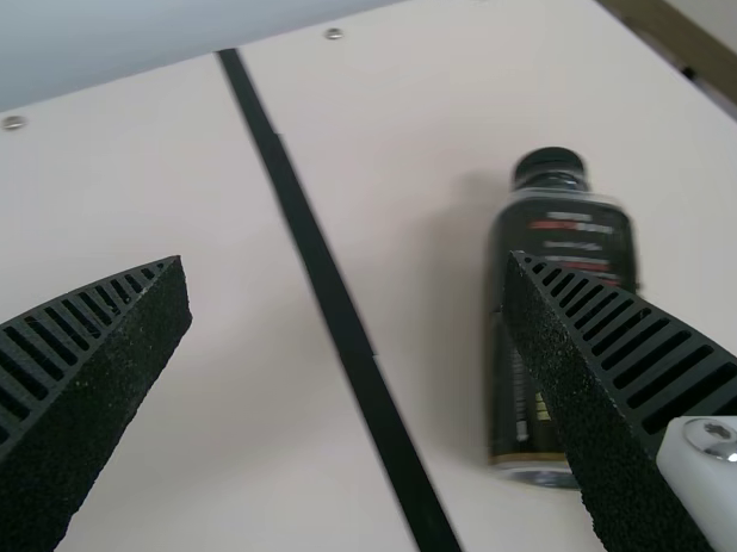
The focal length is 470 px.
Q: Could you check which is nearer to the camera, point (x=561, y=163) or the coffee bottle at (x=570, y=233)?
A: the coffee bottle at (x=570, y=233)
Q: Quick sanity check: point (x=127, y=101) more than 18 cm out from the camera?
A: yes
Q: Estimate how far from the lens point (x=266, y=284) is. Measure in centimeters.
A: 28.3 cm
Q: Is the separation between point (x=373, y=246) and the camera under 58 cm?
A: yes
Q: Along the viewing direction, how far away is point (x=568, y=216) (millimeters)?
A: 222 mm
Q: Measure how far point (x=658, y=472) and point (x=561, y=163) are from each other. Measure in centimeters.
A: 22.7 cm
